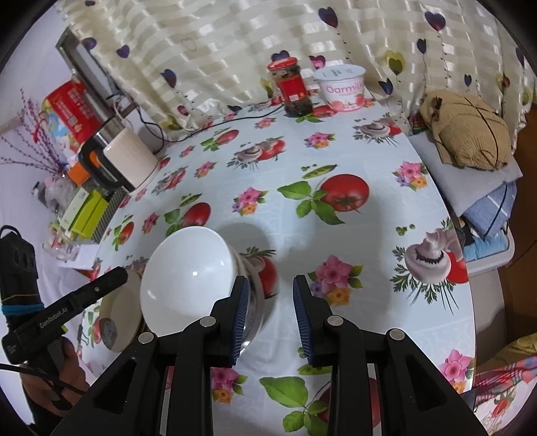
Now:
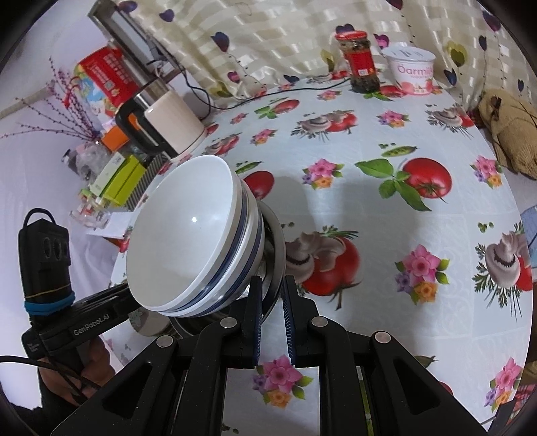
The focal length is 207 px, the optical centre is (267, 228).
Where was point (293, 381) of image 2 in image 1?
[232, 380]
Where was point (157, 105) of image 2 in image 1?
[114, 143]
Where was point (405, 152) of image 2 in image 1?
[324, 171]
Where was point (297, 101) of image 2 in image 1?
[237, 131]
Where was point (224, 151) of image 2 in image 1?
[173, 185]
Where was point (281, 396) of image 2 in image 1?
[225, 394]
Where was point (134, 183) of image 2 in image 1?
[98, 216]
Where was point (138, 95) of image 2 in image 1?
[97, 133]
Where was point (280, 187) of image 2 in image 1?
[215, 217]
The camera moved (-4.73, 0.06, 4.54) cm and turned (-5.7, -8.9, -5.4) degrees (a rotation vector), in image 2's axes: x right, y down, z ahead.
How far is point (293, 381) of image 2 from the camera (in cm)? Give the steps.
Same point in image 1: (232, 380)
Lens distortion: too large to triangulate
Depth ~ 15.3 cm
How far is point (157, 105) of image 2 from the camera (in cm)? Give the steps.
Same point in image 1: (114, 143)
Lens distortion: too large to triangulate
Depth ~ 39.5 cm
